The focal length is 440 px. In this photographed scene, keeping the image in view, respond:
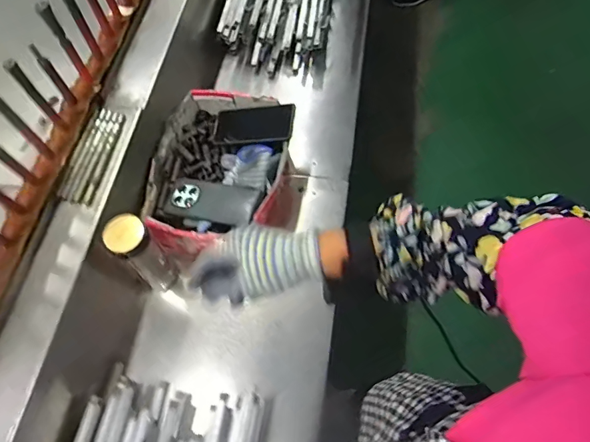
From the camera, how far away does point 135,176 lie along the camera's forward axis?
0.854 metres

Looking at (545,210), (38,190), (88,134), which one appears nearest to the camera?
(545,210)

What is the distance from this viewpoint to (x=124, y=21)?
81.4 centimetres

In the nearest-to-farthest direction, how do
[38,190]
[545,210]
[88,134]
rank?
[545,210] → [38,190] → [88,134]

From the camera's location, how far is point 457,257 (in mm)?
382

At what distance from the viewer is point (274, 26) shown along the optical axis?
3.297ft

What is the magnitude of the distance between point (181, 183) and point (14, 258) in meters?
0.278

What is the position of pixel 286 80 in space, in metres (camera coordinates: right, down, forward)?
(-0.019, -0.322, 1.001)

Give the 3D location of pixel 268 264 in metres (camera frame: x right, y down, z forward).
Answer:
(-0.025, 0.042, 0.421)

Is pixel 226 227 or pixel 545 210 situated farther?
pixel 226 227

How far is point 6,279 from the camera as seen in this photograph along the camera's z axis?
60.3 cm

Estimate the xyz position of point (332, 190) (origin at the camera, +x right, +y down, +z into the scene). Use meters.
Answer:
(0.074, -0.060, 0.861)

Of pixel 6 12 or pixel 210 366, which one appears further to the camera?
pixel 6 12

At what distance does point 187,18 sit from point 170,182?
401mm

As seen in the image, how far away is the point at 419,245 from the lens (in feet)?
1.291

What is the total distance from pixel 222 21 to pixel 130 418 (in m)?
0.841

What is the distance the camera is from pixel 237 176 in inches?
29.85

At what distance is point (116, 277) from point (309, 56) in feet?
2.172

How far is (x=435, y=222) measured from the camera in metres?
0.401

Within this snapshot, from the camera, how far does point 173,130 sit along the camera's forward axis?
0.844 metres

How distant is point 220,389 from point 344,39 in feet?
2.697

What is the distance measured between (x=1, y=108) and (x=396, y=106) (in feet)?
4.561

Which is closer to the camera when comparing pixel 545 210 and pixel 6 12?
pixel 545 210
